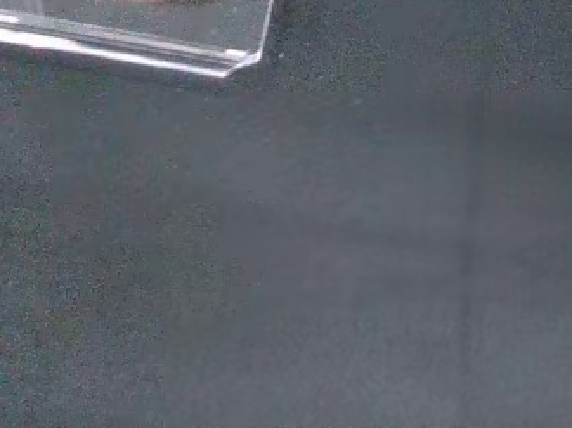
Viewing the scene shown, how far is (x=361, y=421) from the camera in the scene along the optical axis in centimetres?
30.1

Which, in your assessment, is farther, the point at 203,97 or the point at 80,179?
the point at 203,97

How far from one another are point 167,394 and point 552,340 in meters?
0.12

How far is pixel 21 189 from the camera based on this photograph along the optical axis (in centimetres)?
34.2

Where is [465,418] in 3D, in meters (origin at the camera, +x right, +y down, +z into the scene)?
(0.052, 0.060, 0.304)

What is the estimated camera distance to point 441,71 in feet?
1.27

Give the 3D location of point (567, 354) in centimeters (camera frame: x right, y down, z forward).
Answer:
(8.7, 4.3, 31.9)

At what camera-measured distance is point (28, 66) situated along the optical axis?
0.37 metres

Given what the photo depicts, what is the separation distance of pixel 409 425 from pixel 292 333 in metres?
0.04

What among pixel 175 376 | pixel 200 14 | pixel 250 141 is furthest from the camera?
pixel 200 14

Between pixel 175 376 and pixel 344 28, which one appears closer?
pixel 175 376

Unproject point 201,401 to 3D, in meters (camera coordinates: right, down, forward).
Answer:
(-0.024, 0.053, 0.302)

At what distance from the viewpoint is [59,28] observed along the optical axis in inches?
15.00

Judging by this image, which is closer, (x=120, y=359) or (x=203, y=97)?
(x=120, y=359)

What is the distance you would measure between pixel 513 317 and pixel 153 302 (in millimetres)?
111

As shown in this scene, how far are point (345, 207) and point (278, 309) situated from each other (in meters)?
0.05

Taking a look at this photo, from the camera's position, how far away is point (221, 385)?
0.30 m

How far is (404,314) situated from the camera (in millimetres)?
324

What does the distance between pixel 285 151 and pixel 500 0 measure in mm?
117

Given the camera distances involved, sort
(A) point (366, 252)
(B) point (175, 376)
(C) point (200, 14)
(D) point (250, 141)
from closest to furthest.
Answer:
1. (B) point (175, 376)
2. (A) point (366, 252)
3. (D) point (250, 141)
4. (C) point (200, 14)

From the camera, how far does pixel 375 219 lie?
345mm

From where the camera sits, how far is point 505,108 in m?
0.38

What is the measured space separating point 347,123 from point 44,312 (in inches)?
4.78
